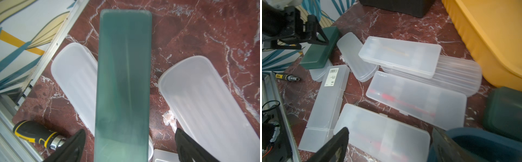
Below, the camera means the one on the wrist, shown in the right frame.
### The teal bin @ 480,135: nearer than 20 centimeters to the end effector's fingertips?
yes

